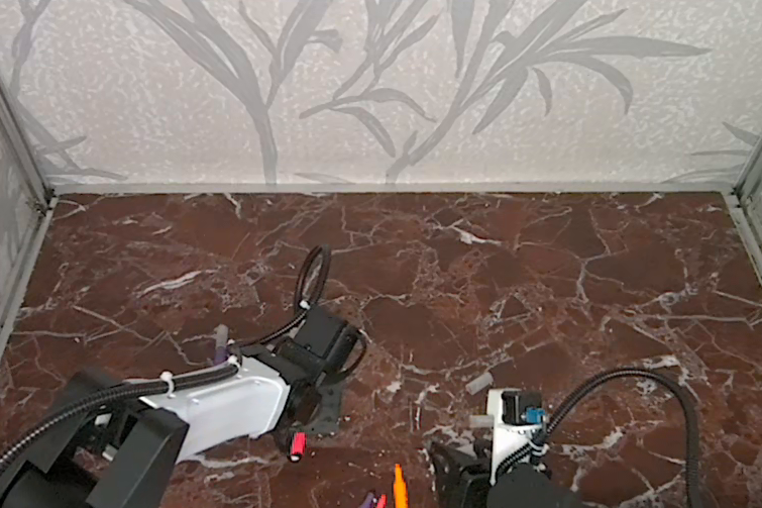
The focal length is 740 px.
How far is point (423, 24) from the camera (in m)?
1.06
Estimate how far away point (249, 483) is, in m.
0.92
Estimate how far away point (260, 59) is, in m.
1.09
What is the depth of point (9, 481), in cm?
50.2
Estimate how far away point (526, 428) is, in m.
0.70
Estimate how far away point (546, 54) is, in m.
1.09
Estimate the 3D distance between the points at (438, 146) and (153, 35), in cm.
47.3
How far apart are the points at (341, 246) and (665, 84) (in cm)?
55.5
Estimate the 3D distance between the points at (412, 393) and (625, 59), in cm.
58.2
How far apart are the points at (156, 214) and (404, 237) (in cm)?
40.2
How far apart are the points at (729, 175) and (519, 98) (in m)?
0.42
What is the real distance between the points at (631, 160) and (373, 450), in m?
0.67
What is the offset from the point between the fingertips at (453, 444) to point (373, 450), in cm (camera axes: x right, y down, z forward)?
-8.5, 4.2, 13.3
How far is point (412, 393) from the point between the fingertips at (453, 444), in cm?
19.0
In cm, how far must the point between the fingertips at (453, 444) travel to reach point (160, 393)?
37.8
